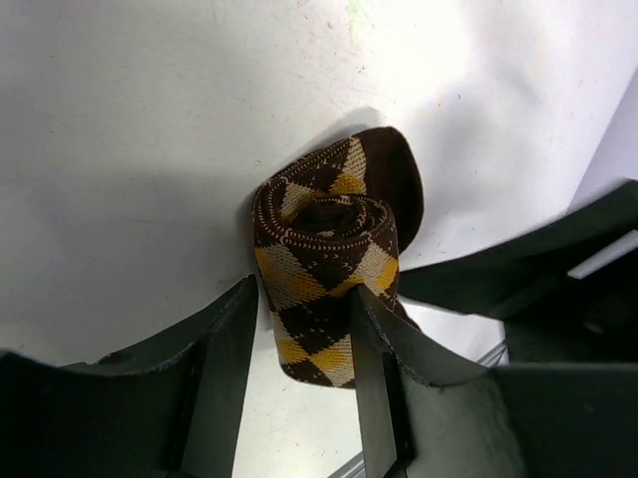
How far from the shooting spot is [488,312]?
21.5cm

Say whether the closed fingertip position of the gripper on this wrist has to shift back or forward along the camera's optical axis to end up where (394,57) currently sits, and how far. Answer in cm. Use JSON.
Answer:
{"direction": "forward", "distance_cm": 2.3}

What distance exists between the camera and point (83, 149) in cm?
9.9

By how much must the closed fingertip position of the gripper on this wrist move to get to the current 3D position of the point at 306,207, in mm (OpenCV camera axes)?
(2, -31, 5)

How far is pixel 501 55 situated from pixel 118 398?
281mm

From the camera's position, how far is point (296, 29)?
130 millimetres

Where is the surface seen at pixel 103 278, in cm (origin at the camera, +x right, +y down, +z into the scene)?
(-6.5, 1.1, 11.7)

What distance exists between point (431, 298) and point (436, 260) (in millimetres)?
105

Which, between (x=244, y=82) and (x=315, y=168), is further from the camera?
(x=315, y=168)

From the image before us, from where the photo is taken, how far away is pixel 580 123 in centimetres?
47.6

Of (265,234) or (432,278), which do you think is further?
(432,278)

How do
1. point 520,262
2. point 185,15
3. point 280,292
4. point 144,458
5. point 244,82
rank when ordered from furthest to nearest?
point 520,262
point 280,292
point 244,82
point 185,15
point 144,458

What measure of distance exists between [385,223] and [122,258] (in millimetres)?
88

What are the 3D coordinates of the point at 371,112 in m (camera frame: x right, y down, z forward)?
(0.024, -0.059, 0.176)

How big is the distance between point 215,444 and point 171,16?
109mm

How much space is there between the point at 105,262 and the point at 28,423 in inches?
3.37

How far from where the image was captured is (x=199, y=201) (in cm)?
13.1

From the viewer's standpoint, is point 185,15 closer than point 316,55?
Yes

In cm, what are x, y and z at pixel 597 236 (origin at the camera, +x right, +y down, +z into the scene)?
(11.8, -0.2, 16.2)

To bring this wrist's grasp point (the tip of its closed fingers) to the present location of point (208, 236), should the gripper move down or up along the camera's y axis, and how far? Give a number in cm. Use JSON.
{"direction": "up", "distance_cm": 1.9}

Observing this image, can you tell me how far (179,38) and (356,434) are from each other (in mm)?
338

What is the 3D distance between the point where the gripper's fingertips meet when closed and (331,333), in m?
0.021

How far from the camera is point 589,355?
164 millimetres

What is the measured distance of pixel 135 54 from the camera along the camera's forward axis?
9.8 centimetres

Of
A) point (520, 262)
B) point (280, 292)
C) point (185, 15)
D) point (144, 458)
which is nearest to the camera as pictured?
point (144, 458)

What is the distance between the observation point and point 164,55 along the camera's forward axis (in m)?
0.103

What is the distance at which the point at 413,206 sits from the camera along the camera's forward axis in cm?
20.2
